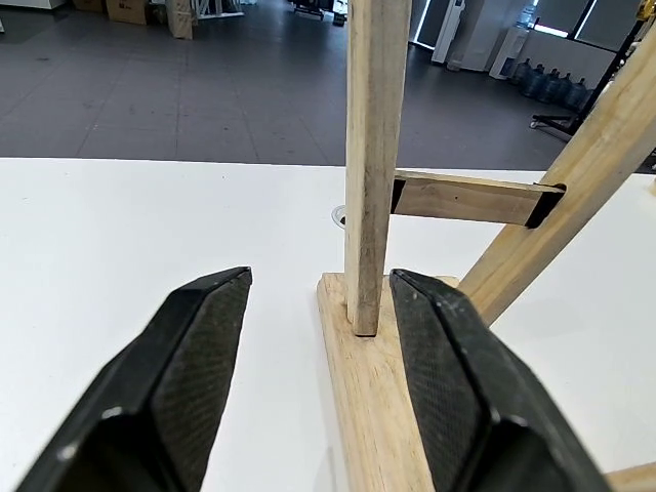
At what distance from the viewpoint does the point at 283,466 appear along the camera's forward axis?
178 mm

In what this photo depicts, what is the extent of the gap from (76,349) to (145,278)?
0.234 feet

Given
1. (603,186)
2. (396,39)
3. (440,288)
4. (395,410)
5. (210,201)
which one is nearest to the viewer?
(440,288)

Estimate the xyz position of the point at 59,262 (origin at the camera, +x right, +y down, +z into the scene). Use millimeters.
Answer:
(-221, 1, 256)

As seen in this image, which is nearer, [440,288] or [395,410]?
[440,288]

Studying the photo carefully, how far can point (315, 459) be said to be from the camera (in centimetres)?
18.4

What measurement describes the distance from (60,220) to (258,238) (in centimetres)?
18.1

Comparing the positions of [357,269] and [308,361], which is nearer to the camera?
[357,269]

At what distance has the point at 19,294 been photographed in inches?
8.98

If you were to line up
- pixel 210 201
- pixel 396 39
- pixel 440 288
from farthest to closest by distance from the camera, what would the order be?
pixel 210 201, pixel 396 39, pixel 440 288

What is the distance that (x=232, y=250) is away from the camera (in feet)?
0.997

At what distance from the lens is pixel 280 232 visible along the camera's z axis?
34.0 cm

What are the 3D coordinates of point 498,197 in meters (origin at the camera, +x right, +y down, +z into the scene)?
(0.084, -0.032, 0.153)

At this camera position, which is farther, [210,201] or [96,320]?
[210,201]

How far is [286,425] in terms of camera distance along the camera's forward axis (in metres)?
0.193

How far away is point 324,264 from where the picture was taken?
12.27 inches

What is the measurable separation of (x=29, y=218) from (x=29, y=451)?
21.8 centimetres

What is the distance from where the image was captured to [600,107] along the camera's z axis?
144 millimetres

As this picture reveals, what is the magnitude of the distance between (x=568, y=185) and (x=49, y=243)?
1.247 ft

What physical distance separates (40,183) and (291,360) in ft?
1.074

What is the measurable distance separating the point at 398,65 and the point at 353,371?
167 millimetres

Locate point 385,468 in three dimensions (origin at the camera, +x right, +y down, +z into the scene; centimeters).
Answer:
(3.1, 11.0, 16.6)

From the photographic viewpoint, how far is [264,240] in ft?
1.068
